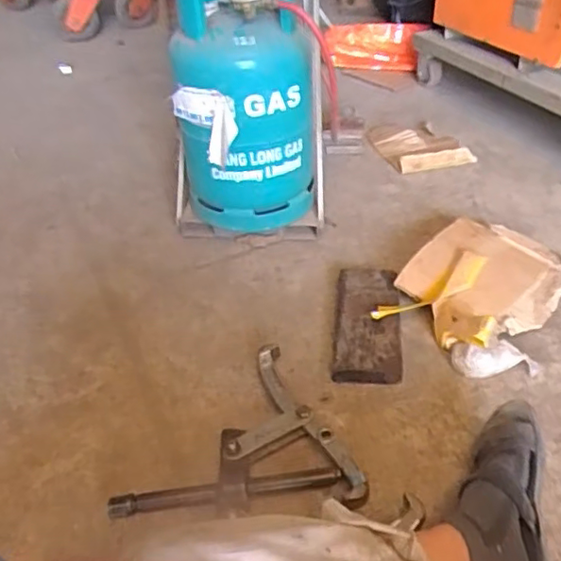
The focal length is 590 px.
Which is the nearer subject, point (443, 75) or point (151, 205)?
point (151, 205)

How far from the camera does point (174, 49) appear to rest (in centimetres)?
117.4

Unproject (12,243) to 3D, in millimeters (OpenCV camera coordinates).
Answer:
(-642, -91, 1465)

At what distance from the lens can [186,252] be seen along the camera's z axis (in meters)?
1.397

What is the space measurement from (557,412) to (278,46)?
2.721 feet

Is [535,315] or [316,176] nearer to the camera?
[535,315]

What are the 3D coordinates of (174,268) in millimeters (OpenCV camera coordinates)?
(-239, -27, 1357)

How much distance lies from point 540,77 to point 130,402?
4.740 feet

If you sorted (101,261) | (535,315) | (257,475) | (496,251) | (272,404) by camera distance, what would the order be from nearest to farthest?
1. (257,475)
2. (272,404)
3. (535,315)
4. (496,251)
5. (101,261)

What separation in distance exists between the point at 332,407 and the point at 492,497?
0.318m

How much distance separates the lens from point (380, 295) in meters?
1.183

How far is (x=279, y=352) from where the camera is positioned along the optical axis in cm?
106.8

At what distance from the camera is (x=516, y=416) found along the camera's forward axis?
2.788 ft

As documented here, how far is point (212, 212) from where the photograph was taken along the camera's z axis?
4.491 ft

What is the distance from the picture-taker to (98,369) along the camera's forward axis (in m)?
1.102

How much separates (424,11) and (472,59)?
71.2cm

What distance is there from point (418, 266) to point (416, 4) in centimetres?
176.4

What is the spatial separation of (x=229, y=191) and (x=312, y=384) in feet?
1.615

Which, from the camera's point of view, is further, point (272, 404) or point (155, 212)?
point (155, 212)

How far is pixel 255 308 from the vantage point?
1218 mm

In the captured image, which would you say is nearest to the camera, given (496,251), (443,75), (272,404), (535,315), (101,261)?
(272,404)

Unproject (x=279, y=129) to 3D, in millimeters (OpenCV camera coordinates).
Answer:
(-3, -310, 1209)

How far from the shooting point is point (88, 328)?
1195mm
